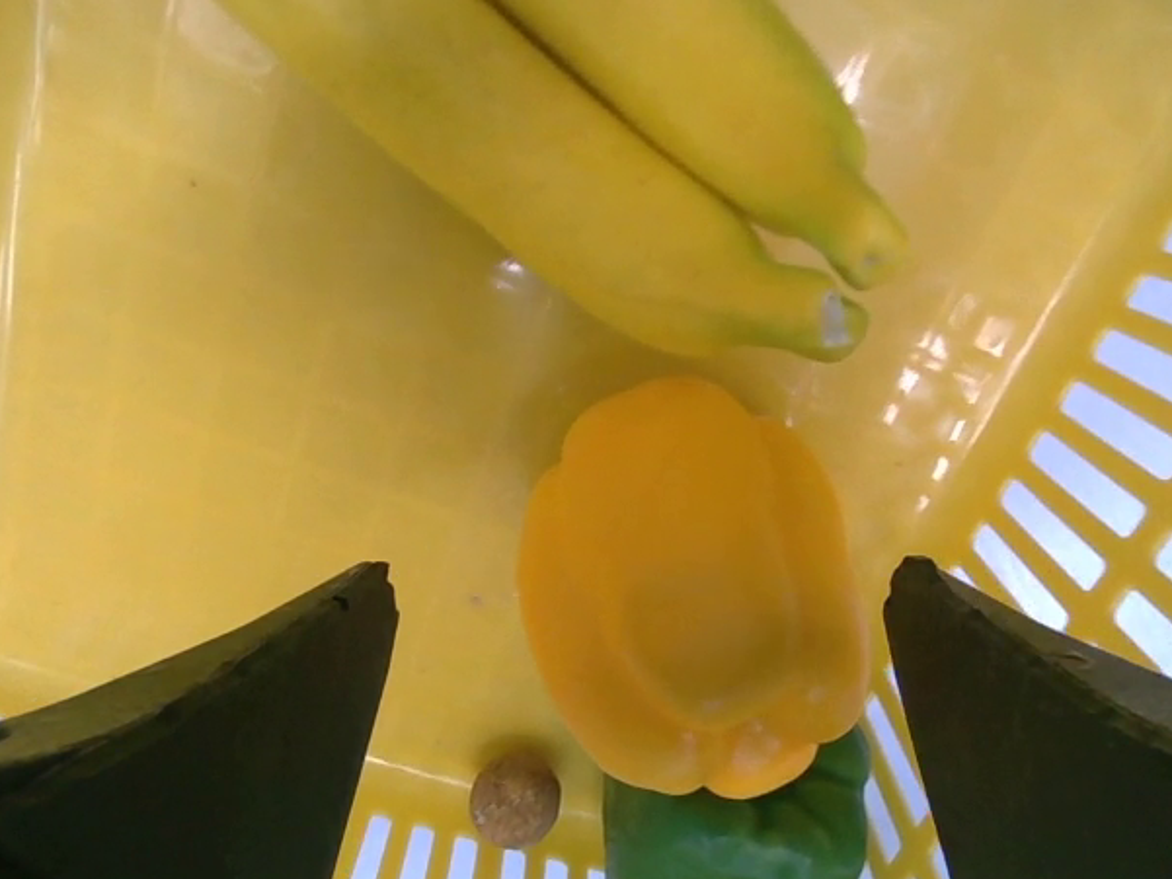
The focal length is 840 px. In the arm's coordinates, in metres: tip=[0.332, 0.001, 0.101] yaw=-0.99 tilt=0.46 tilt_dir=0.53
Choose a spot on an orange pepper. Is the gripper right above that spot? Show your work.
Orange pepper: at (687, 587)
Spot straight below the gripper: (627, 515)
Error right in the picture ≈ 0.011 m
Error up in the picture ≈ -0.011 m
Picture right, in the arm's axes = (cos(yaw), sin(yaw)) = (cos(-0.99), sin(-0.99)) = (0.549, -0.836)
Picture up, in the arm's axes = (-sin(yaw), cos(yaw)) = (0.836, 0.549)
Move = error right × picture right + error up × picture up = 0.011 × (0.549, -0.836) + (-0.011) × (0.836, 0.549) = (-0.003, -0.015) m
New position = tip + move = (0.332, 0.001) + (-0.003, -0.015) = (0.329, -0.014) m
Length of the move = √((-0.003)² + (-0.015)²) = 0.015 m
Lined up (within 0.02 m)? 0.015 < 0.02, so yes
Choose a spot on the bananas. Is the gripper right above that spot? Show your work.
Bananas: at (597, 137)
Spot straight below the gripper: (627, 515)
Error right in the picture ≈ -0.004 m
Error up in the picture ≈ 0.070 m
Picture right, in the arm's axes = (cos(yaw), sin(yaw)) = (cos(-0.99), sin(-0.99)) = (0.549, -0.836)
Picture up, in the arm's axes = (-sin(yaw), cos(yaw)) = (0.836, 0.549)
Move = error right × picture right + error up × picture up = -0.004 × (0.549, -0.836) + 0.070 × (0.836, 0.549) = (0.056, 0.042) m
New position = tip + move = (0.332, 0.001) + (0.056, 0.042) = (0.388, 0.043) m
Length of the move = √(0.056² + 0.042²) = 0.070 m
Lined up (within 0.02 m)? 0.070 ≥ 0.02, so no
